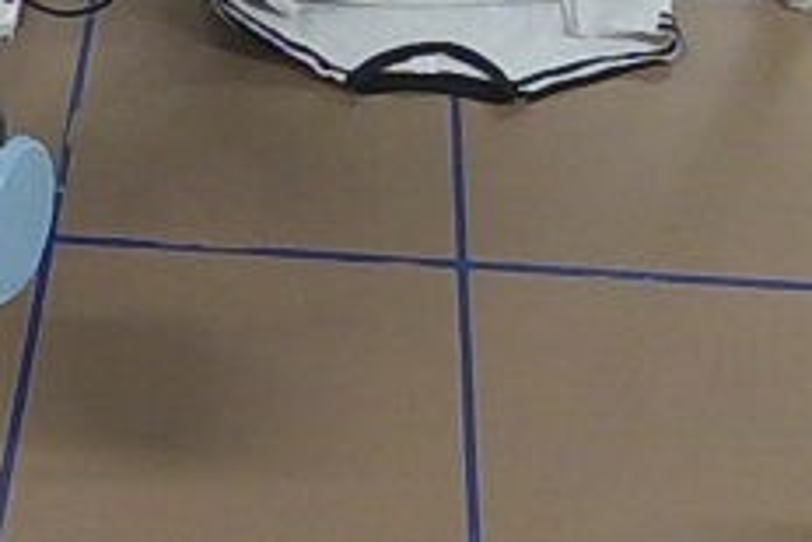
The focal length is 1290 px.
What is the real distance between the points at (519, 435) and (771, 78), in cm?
54.4
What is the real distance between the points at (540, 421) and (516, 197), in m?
0.255
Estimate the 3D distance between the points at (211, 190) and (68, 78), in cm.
21.5
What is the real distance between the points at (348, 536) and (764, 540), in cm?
34.6
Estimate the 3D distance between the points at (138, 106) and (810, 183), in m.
0.686
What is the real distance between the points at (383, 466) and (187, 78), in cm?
49.1
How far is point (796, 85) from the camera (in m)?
1.379
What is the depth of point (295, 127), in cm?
133.5
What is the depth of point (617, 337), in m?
1.191
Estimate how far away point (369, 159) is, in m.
1.314
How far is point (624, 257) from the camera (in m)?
1.246
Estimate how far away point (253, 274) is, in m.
1.227
